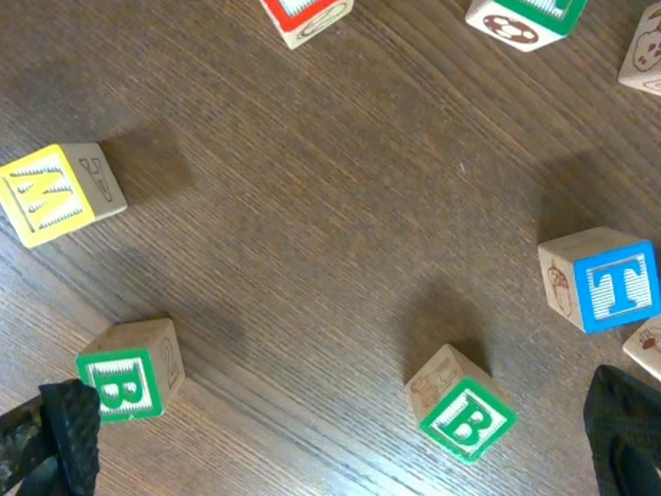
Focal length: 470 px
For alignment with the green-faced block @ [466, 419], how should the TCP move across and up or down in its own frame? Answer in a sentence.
It needs 5.6 centimetres to the right and 7.5 centimetres down.
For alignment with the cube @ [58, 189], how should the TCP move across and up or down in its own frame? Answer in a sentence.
It needs 9.7 centimetres to the left and 1.4 centimetres up.
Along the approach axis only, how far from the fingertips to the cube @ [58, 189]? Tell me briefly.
Roughly 8.7 centimetres ahead of the tips.
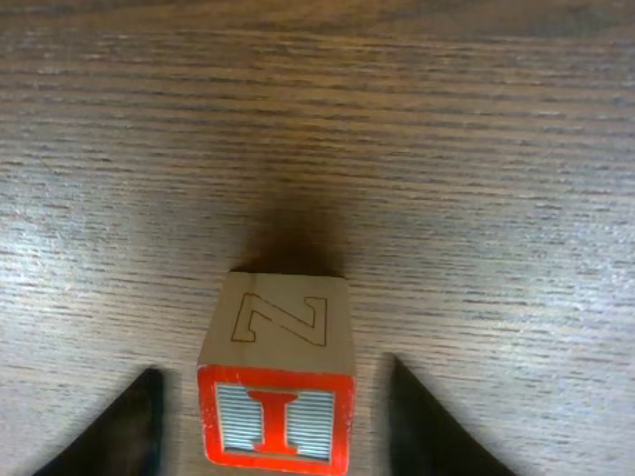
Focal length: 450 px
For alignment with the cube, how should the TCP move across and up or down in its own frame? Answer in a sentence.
It needs 0.4 centimetres to the right and 1.3 centimetres up.
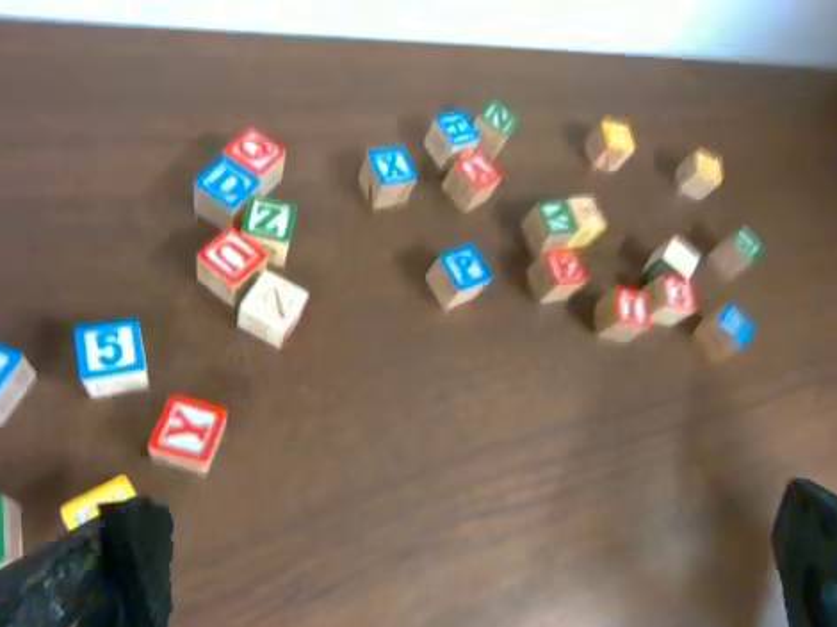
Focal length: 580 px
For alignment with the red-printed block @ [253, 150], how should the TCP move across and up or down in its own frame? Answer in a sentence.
It needs 13.5 centimetres to the left and 0.5 centimetres up.
